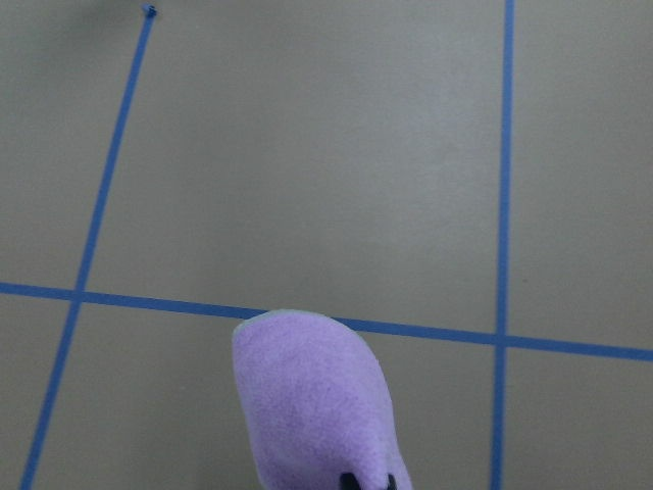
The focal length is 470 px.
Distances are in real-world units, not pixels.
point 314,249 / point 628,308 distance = 11 inches
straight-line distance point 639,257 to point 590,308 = 3 inches
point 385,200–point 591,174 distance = 8 inches
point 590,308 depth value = 17 inches
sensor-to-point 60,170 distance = 19 inches
